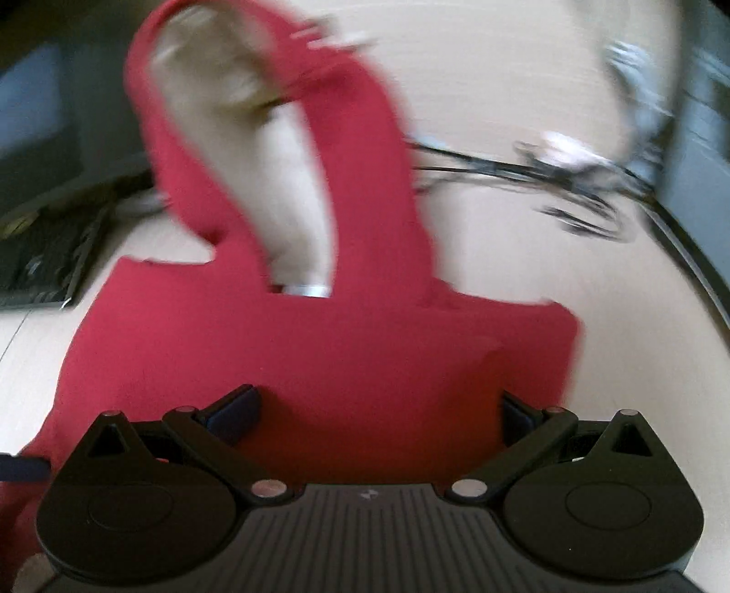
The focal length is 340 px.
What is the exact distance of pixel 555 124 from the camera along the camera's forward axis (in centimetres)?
30.2

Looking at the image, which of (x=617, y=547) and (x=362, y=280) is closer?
(x=617, y=547)

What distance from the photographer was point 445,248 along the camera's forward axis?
21.7 centimetres

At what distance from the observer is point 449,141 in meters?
0.333

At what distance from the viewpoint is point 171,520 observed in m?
0.042

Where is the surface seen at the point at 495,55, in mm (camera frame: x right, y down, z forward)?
(128, -246, 266)

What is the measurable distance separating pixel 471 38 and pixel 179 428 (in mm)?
374

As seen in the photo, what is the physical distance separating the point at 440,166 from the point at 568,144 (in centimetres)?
14.3

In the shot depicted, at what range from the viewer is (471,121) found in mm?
319

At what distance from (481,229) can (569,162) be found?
17.0 centimetres

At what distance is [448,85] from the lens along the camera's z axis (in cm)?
29.7

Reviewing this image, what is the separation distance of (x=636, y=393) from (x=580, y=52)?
1.105 ft

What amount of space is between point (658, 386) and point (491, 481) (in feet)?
0.496

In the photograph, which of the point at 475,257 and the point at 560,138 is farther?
the point at 560,138

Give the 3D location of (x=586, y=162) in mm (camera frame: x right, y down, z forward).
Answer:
(225, -144, 285)

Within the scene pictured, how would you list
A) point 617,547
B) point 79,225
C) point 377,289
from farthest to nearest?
point 79,225
point 377,289
point 617,547

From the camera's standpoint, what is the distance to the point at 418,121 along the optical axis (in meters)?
0.325

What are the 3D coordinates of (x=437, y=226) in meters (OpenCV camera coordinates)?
(0.049, -0.053, 0.235)

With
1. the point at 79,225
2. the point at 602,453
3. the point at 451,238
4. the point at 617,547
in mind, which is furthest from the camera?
the point at 79,225

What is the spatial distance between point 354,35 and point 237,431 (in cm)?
34.5

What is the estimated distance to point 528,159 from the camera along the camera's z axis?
0.311 meters

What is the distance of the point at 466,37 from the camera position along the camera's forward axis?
25.7 centimetres

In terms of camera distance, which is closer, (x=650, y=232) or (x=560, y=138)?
(x=650, y=232)
